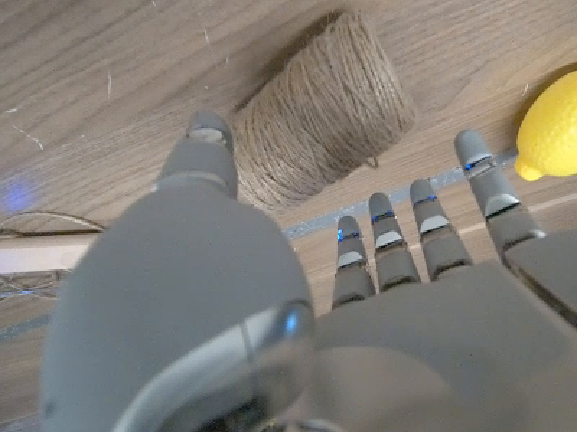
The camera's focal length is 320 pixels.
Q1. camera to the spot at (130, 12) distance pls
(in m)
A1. 0.187 m

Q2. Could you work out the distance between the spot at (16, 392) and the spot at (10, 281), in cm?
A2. 35.1 cm

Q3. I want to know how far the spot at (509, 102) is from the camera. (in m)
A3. 0.228 m

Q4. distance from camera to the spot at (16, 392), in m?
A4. 0.602 m

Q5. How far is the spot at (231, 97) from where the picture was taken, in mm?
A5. 223 mm

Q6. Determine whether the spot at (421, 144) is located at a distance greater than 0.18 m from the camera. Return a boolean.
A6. true

